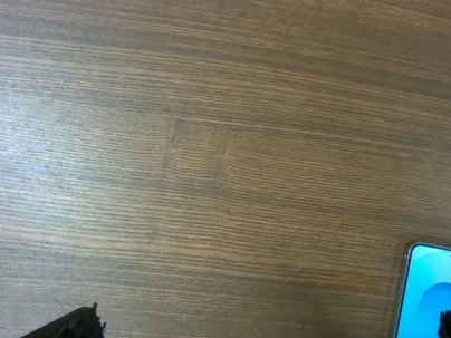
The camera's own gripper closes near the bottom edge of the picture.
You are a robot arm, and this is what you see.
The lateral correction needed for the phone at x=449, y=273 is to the right.
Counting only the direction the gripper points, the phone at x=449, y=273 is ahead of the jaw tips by 0.153 metres.
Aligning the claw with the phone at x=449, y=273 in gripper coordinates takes 0.132 metres right and 0.098 metres down.
